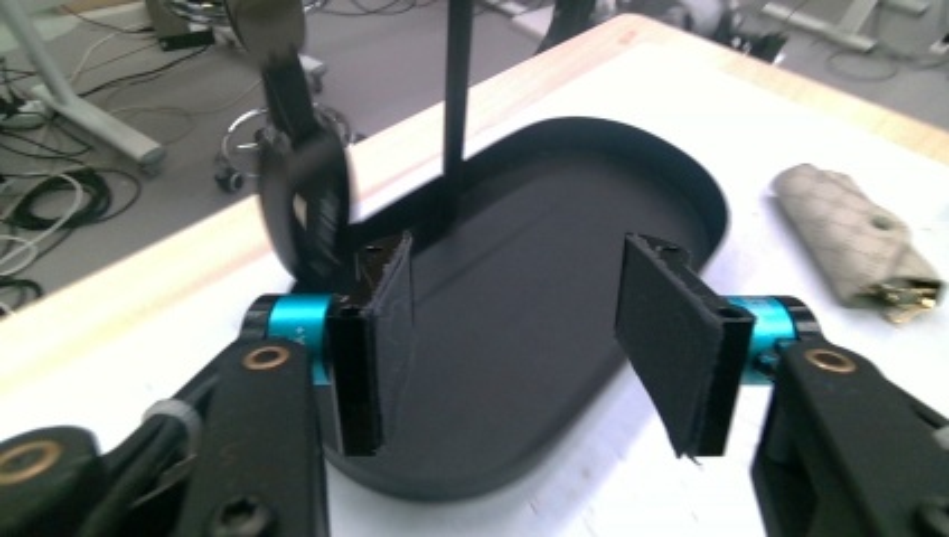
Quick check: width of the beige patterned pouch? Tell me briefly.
Something like 5.8 cm.
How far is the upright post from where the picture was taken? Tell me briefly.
24.7 cm from the camera.
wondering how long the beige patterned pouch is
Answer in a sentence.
I'd guess 11.7 cm.
